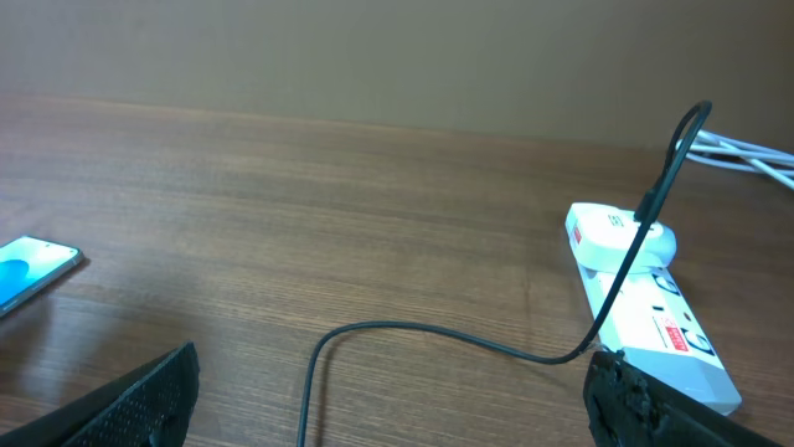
lateral gap from the gripper to the phone (cm; use signs: + is right) = -28.8
the phone along-axis distance ahead of gripper (cm) = 20.5
